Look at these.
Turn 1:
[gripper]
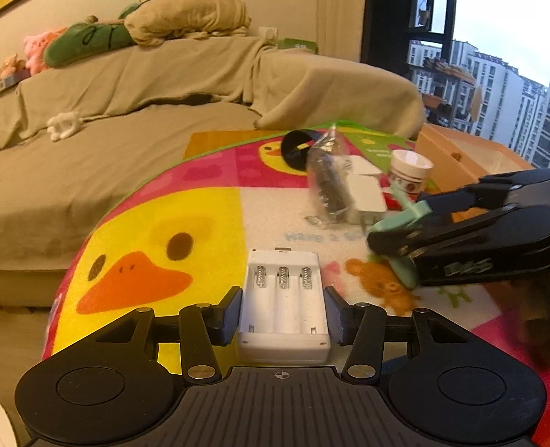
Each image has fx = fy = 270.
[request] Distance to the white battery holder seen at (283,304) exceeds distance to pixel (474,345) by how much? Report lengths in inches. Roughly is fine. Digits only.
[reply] 3
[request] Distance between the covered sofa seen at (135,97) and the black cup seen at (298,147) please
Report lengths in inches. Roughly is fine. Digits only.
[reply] 33
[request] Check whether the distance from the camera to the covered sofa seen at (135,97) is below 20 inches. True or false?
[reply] false
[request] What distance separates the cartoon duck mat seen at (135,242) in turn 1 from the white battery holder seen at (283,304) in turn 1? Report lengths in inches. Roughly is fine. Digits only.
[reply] 6
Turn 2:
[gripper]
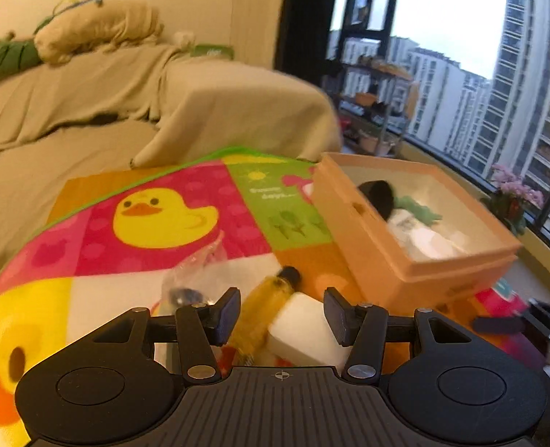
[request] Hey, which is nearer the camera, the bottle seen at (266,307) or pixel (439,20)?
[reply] bottle seen at (266,307)
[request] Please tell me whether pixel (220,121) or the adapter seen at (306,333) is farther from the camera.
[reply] pixel (220,121)
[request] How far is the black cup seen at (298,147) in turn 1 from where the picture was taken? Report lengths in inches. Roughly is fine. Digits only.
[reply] 12
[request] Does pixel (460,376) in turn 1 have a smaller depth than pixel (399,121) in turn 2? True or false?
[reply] true
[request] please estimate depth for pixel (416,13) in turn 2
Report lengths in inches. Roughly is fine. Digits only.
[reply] 68
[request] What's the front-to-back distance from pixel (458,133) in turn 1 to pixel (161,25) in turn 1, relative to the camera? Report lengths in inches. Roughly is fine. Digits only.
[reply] 14
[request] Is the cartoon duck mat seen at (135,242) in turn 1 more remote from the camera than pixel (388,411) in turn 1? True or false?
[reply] true
